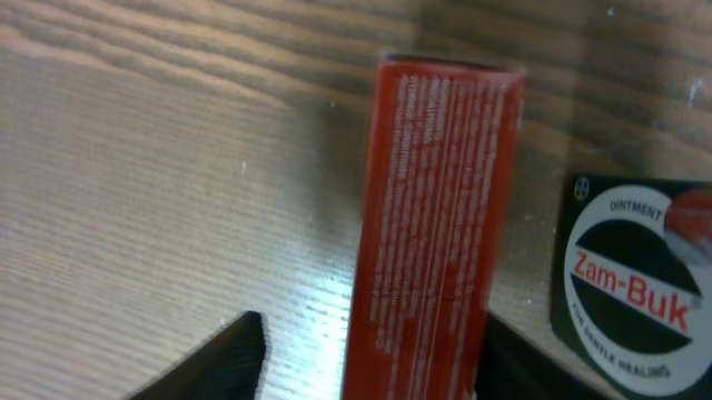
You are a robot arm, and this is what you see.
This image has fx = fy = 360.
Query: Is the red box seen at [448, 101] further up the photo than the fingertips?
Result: yes
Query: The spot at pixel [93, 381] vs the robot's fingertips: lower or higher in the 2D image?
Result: lower
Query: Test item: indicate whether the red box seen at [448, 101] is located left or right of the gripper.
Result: right
